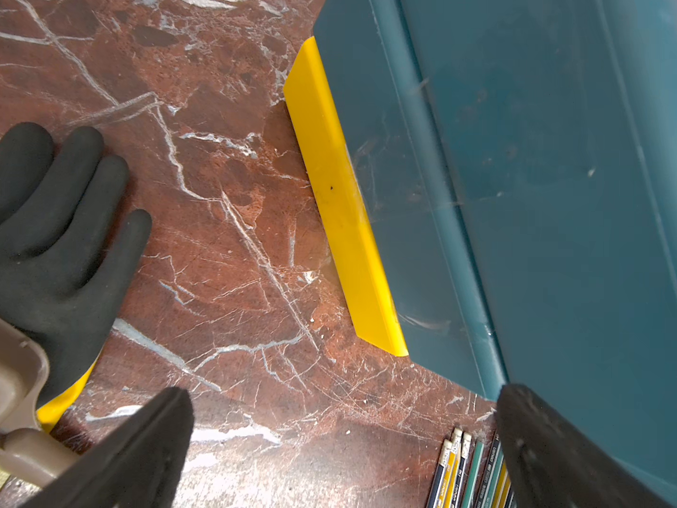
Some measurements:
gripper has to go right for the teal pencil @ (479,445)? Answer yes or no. yes
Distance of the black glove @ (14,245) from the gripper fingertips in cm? 19.8 cm
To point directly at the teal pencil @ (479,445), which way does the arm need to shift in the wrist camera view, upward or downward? down
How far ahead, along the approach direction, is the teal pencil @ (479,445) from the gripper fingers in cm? 12.6 cm
